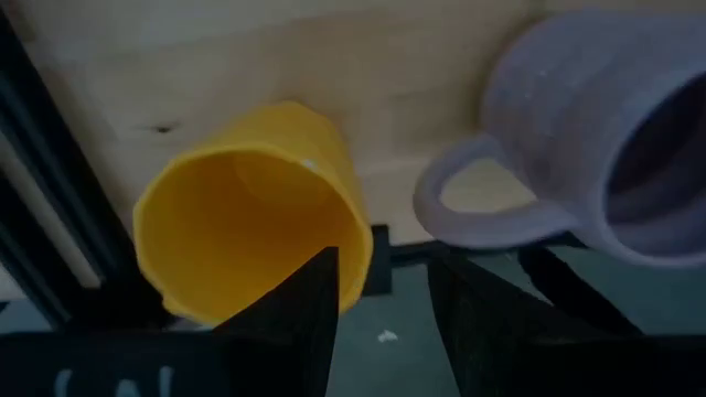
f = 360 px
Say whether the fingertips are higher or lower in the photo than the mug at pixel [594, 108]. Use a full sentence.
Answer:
In the photo, the fingertips appear lower than the mug at pixel [594, 108].
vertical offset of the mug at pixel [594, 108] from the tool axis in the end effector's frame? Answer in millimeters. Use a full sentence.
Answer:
The gripper's vertical error to the mug at pixel [594, 108], expressed in its own frame, is 44 mm up.
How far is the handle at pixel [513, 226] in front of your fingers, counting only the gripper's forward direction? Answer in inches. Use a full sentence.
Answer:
Moving straight along its axis, the tool tip reaches the level of the handle at pixel [513, 226] after 1.1 in.
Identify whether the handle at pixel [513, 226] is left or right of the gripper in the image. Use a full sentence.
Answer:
The handle at pixel [513, 226] is positioned to the gripper's right.
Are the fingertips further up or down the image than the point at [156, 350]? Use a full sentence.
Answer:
The fingertips are further up in the image.
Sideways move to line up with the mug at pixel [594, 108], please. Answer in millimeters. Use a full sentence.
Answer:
Laterally, the mug at pixel [594, 108] lies away from the gripper tips by 67 mm right.
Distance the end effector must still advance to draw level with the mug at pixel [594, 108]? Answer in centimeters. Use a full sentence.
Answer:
The forward offset of the mug at pixel [594, 108] from the gripper's fingertips along the tool axis is 2.2 cm.
